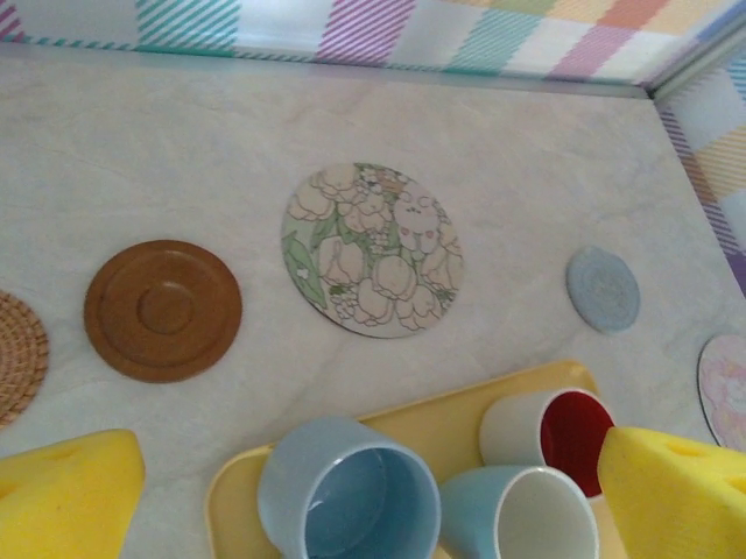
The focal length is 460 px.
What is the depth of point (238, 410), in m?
0.344
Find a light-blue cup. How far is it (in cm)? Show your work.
Location: (345, 494)
Endpoints: (259, 487), (436, 487)
Size in pixels = 436 - 259 = 177 px
Real size: about 11.8 cm
Distance = focal length * real size / size in pixels = 460 * 11.8 / 177 = 30.7 cm
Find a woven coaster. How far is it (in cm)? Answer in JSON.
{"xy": [25, 346], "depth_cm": 30.3}
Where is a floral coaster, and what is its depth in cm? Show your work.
Location: (371, 249)
Endpoints: (293, 197), (452, 303)
Size in pixels = sqrt((452 - 293)^2 + (303 - 197)^2) = 191 px
Real size: about 18.1 cm
Distance = focal length * real size / size in pixels = 460 * 18.1 / 191 = 43.6 cm
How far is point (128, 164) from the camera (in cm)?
37.3
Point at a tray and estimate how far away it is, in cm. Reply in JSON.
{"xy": [438, 427], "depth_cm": 39.4}
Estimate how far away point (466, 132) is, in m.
0.535
